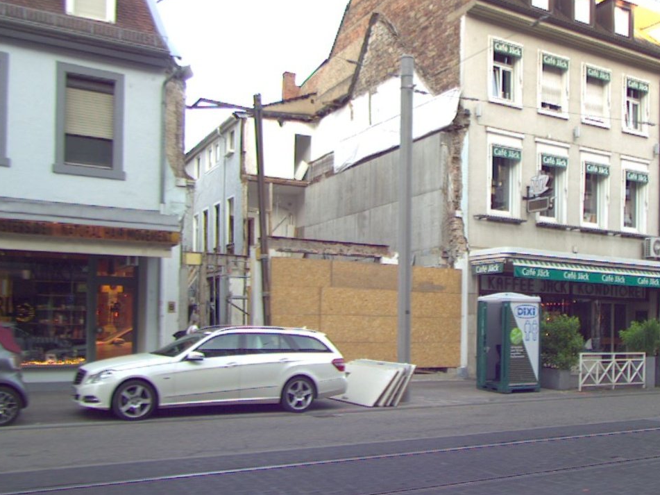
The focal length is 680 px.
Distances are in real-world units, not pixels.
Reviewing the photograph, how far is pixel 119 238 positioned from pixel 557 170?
14135 millimetres

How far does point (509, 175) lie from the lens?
20997mm

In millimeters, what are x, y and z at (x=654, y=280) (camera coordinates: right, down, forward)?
(10272, 1007, 21035)

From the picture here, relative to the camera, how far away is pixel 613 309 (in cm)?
2449

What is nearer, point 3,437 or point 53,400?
point 3,437

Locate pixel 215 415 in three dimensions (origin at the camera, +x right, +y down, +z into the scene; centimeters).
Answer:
(-190, 270, 1133)

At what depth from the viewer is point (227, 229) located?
2927 cm

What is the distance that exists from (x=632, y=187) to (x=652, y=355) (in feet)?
23.9

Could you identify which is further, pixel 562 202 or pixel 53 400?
pixel 562 202

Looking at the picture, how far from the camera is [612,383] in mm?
17258

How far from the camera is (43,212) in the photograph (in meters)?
13.2

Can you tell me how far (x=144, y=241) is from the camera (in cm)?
1410

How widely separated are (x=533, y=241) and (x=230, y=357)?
40.6 feet

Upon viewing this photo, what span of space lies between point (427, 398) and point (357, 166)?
12.4 meters

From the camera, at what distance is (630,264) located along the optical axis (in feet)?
69.1

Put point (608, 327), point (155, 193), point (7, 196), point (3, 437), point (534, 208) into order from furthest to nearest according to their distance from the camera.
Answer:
point (608, 327) > point (534, 208) > point (155, 193) > point (7, 196) > point (3, 437)

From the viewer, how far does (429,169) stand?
2059cm

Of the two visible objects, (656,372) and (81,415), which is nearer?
(81,415)

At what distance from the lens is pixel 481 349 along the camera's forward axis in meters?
16.0

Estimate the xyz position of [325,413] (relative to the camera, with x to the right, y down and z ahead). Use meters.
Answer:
(-0.07, 2.78, 11.78)

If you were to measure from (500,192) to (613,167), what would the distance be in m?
4.54

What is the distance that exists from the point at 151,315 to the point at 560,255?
11381 millimetres

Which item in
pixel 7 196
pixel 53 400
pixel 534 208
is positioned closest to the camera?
pixel 53 400
